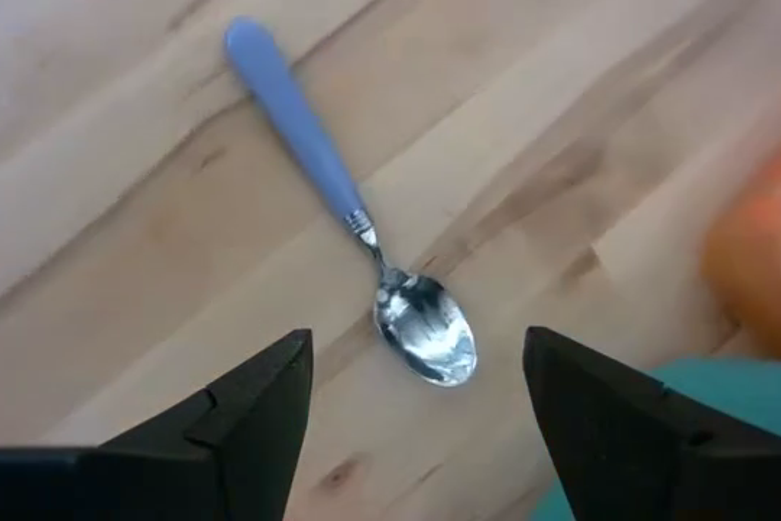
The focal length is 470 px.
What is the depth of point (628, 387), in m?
0.074
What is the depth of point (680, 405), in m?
0.068
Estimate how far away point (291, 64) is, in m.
0.186
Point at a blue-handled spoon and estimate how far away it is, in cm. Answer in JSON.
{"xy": [347, 204], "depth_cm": 18.9}
